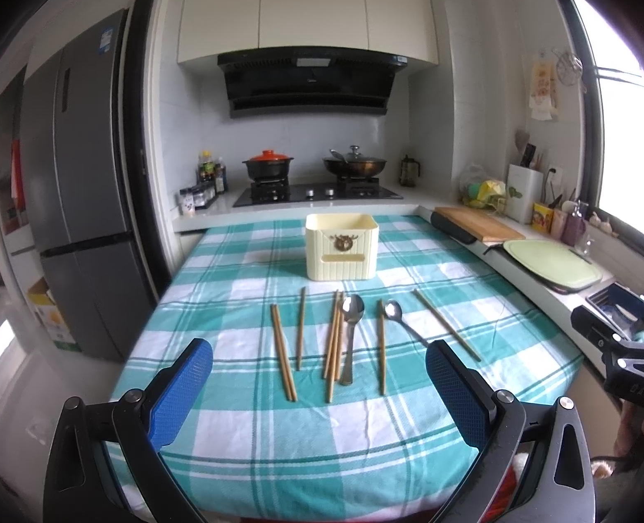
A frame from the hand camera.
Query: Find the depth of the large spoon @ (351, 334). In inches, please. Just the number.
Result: 16.8
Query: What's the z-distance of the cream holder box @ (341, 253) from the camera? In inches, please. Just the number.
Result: 22.2
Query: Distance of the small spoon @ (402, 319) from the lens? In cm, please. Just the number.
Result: 46.2
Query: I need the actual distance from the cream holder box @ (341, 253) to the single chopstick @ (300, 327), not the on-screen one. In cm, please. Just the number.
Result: 19.7
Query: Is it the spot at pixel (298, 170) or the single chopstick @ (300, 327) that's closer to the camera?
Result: single chopstick @ (300, 327)
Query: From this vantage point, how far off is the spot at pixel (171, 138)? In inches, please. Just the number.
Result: 33.7
